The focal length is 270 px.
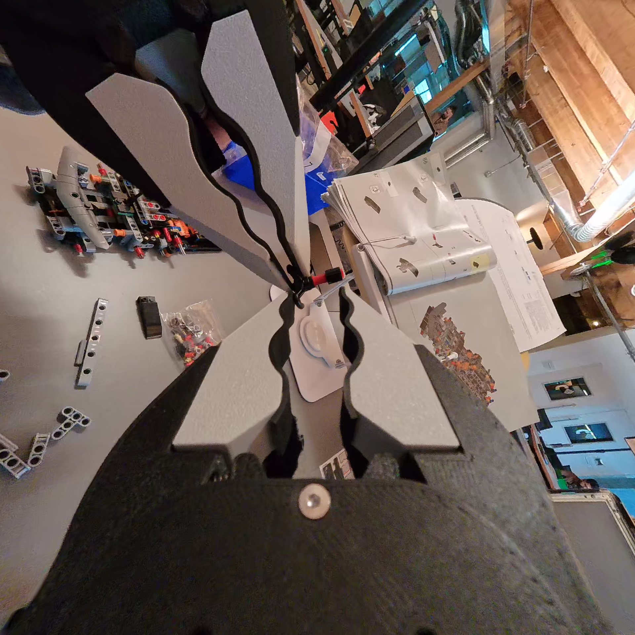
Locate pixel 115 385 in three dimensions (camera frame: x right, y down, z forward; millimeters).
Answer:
(-196, 66, 259)

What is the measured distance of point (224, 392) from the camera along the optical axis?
0.249 ft

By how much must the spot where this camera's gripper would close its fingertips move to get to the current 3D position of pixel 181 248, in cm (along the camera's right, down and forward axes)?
(-17.5, -7.3, 19.0)

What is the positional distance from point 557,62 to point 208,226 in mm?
7190

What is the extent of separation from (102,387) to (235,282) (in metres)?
0.228

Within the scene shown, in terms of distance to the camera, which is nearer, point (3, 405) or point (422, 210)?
point (3, 405)

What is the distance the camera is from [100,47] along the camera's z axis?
89 mm

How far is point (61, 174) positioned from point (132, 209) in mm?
60

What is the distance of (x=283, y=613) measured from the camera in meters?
0.038

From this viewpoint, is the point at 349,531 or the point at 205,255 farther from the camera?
the point at 205,255

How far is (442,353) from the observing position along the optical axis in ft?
1.321

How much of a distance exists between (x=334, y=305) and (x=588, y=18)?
18.308 ft

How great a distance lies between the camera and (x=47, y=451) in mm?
210

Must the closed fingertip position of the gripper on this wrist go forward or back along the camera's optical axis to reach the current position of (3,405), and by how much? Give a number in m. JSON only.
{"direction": "forward", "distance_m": 0.049}

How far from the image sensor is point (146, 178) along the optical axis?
10.3cm

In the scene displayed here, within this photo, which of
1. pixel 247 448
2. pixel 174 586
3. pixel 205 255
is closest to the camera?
pixel 174 586

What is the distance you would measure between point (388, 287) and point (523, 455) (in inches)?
13.21

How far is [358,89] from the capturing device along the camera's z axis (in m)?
3.529

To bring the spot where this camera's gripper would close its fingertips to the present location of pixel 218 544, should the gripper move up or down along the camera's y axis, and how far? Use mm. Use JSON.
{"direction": "down", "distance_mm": 52}

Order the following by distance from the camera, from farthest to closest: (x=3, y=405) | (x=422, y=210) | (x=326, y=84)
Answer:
(x=326, y=84), (x=422, y=210), (x=3, y=405)

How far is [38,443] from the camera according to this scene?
20.3cm

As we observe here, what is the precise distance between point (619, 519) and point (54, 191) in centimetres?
113.4

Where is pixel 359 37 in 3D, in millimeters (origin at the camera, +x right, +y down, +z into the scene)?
(656, -4426, 4212)

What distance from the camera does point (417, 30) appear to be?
5.581ft

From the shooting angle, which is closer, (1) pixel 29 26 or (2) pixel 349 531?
(2) pixel 349 531

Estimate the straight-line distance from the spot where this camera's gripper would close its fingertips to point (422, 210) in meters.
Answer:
0.387

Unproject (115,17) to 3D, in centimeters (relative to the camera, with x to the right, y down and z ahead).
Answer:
(-6.4, -9.6, 8.5)
